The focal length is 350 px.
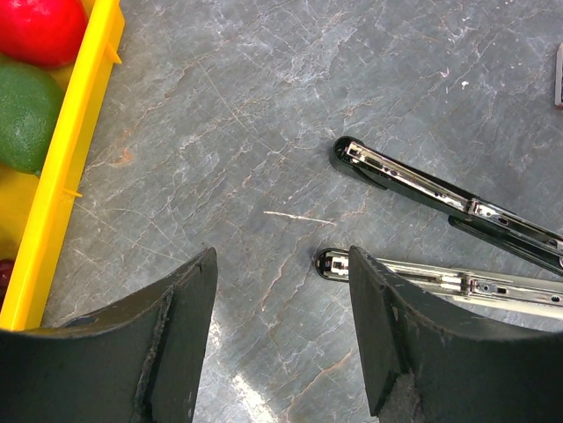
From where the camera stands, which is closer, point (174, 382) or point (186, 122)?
point (174, 382)

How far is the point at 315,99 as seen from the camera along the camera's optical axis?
34.0cm

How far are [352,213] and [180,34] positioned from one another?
0.24m

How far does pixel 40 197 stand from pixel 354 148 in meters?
0.24

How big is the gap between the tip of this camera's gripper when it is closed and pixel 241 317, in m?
0.17

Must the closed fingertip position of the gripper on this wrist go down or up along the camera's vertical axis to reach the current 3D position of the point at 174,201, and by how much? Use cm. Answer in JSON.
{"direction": "up", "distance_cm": 2.9}

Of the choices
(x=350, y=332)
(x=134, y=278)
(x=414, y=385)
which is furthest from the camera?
(x=350, y=332)

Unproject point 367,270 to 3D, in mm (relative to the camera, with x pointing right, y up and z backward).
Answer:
(27, -19, -116)

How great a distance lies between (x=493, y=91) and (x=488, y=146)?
0.06 metres

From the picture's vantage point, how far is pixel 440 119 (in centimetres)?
35.6

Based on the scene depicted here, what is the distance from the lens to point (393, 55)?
1.174ft

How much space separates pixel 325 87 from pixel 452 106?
0.14m

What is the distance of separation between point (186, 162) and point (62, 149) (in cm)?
10.0

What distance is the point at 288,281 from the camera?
31.3cm

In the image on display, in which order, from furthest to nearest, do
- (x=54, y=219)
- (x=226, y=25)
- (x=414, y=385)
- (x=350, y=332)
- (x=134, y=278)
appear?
1. (x=226, y=25)
2. (x=350, y=332)
3. (x=134, y=278)
4. (x=54, y=219)
5. (x=414, y=385)

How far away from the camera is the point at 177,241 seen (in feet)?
1.00

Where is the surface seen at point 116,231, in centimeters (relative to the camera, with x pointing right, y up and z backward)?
(-14.8, -1.6, -29.8)

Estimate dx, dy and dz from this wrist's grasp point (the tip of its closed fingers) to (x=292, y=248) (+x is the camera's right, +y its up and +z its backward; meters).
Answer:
(0.007, -0.013, -0.169)

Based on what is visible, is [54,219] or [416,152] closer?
[54,219]

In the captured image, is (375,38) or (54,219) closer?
(54,219)

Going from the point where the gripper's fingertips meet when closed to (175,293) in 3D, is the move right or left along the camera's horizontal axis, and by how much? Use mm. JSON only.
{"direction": "left", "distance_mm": 28}

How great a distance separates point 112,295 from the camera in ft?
0.95

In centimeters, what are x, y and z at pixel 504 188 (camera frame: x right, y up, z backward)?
(22.7, 2.5, -35.7)

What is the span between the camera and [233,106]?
0.33 metres

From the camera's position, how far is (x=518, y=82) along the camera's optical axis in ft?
1.23

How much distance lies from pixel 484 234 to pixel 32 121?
1.312ft

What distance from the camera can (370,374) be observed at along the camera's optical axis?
0.11 meters
